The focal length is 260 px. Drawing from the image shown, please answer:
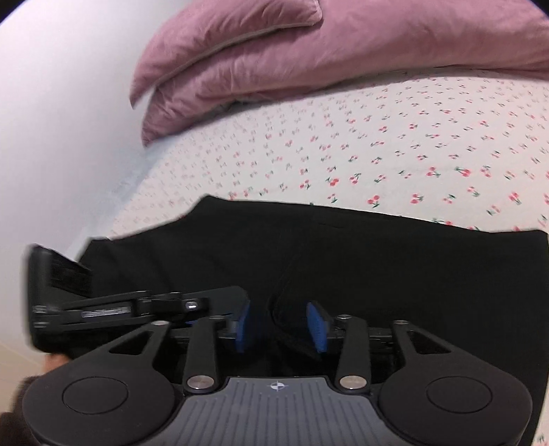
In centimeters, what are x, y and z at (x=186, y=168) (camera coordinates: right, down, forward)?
(-19.7, -12.4, 54.9)

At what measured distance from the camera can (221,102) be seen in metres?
0.610

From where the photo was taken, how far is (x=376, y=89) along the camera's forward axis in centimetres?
41.9

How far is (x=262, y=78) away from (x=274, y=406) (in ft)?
1.924

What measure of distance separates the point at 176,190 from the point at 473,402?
0.540 meters

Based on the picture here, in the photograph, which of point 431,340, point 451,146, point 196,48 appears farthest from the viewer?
point 196,48

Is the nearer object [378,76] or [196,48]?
[378,76]

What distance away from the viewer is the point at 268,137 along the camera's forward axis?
0.463 metres

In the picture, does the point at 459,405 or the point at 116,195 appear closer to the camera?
the point at 459,405

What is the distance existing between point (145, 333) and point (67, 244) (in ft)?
4.746

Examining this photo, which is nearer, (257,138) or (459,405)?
(459,405)

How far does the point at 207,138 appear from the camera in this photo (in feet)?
2.010

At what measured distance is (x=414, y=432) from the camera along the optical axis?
3.3cm

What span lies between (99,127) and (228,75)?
109.3cm

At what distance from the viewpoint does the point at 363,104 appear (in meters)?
0.400

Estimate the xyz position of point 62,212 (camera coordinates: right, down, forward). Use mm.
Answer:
(-1119, -83, 1022)

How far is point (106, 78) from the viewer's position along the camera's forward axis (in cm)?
111.8

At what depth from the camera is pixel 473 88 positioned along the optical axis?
0.307 metres

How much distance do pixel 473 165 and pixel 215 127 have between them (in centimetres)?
59.1

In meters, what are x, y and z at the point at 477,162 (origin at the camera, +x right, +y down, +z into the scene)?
(0.229, -0.075, 0.220)

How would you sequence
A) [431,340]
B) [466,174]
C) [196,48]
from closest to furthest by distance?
[431,340] < [466,174] < [196,48]

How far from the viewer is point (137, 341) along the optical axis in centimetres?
7.1

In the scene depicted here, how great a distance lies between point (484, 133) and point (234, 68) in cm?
51.9
